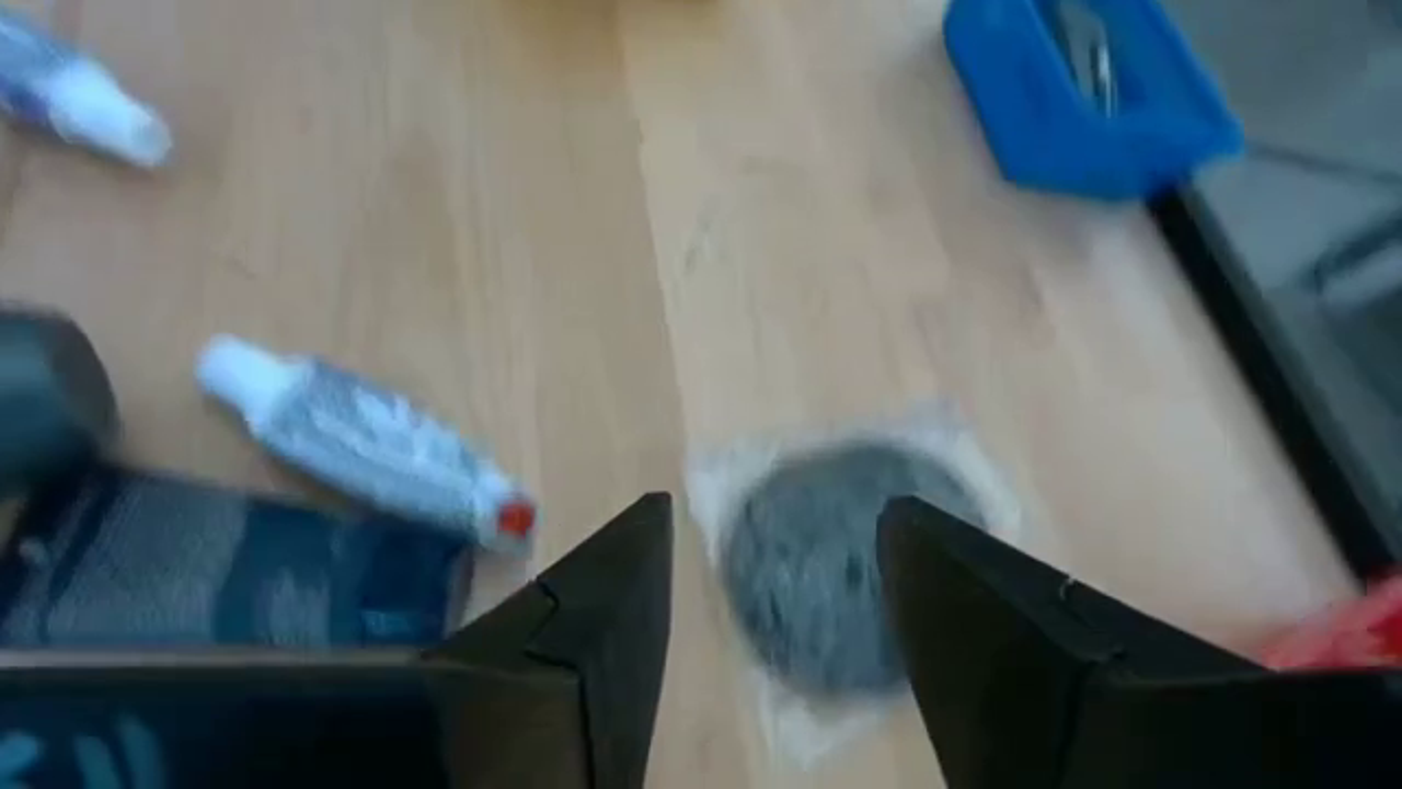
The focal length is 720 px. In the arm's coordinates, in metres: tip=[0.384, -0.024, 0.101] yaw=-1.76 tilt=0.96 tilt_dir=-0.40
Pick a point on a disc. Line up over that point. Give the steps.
Disc: pixel (829, 557)
Going straight down, the gripper lands at: (632, 669)
Error right in the image ≈ 0.060 m
Error up in the image ≈ 0.037 m
Image right, in the arm's axes = (cos(yaw), sin(yaw)) = (cos(-1.76), sin(-1.76)) = (-0.188, -0.982)
Image up, in the arm's axes = (-sin(yaw), cos(yaw)) = (0.982, -0.188)
Move = error right * image right + error up * image up = 0.060 * (-0.188, -0.982) + 0.037 * (0.982, -0.188) = (0.025, -0.066) m
New position = tip + move = (0.384, -0.024) + (0.025, -0.066) = (0.409, -0.090) m
Distance to move = sqrt(0.025^2 + (-0.066)^2) = 0.071 m
Lined up before moving (within 0.02 m)? 0.071 >= 0.02, so no
